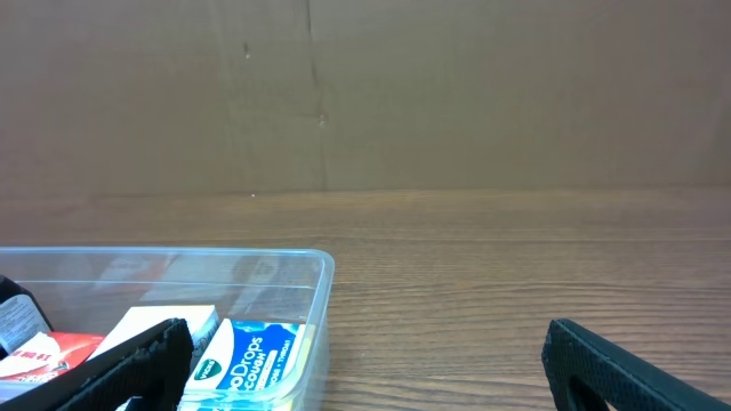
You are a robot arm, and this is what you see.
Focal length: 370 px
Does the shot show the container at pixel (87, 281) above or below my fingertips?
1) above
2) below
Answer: 1)
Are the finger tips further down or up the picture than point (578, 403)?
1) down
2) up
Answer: 2)
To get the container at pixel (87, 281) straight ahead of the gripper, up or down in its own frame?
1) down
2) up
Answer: 1)
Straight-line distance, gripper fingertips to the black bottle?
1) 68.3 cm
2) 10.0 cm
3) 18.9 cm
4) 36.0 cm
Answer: 4)
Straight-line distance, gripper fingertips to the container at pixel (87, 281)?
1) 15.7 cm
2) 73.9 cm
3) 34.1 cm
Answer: 3)
